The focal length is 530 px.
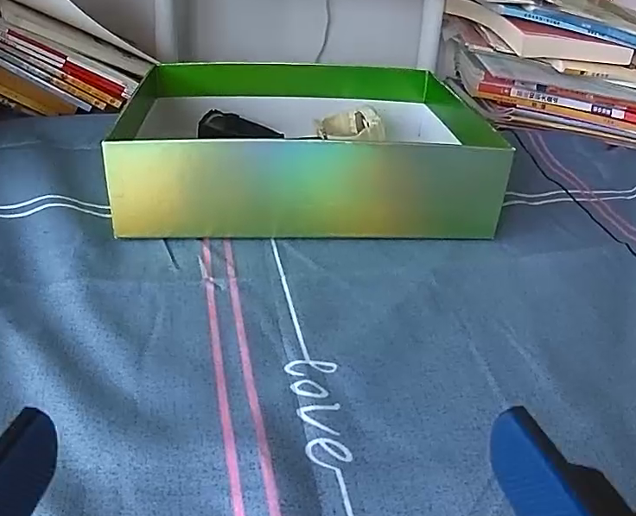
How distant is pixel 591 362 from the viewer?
280 millimetres

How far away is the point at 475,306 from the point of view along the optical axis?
31.9 cm

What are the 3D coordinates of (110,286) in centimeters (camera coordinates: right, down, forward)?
(-12.6, 1.8, 30.5)

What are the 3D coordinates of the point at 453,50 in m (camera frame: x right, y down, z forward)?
(0.186, -0.278, 0.663)

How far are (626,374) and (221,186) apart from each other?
0.911ft

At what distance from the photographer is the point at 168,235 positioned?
0.350 metres

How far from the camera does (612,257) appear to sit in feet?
1.243

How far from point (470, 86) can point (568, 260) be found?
1.046 feet

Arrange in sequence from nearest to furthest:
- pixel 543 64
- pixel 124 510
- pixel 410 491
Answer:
pixel 124 510 < pixel 410 491 < pixel 543 64

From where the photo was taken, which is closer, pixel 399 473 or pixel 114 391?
pixel 399 473

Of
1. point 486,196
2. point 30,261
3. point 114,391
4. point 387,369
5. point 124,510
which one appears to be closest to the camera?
point 124,510

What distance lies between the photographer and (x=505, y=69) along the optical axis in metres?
0.533

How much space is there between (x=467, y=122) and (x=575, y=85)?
8.93 inches

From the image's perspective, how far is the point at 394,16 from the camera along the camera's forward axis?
69.5cm

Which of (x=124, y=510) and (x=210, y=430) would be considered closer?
(x=124, y=510)

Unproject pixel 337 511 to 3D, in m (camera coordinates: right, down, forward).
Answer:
(0.010, 0.103, 0.199)

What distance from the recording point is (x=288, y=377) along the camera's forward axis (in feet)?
0.854

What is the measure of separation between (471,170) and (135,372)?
0.809 feet

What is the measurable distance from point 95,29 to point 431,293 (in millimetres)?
436

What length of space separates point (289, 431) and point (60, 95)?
0.471m

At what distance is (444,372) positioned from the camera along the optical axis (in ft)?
0.891

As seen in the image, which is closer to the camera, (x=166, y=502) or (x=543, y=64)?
(x=166, y=502)

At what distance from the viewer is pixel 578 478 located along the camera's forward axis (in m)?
0.081
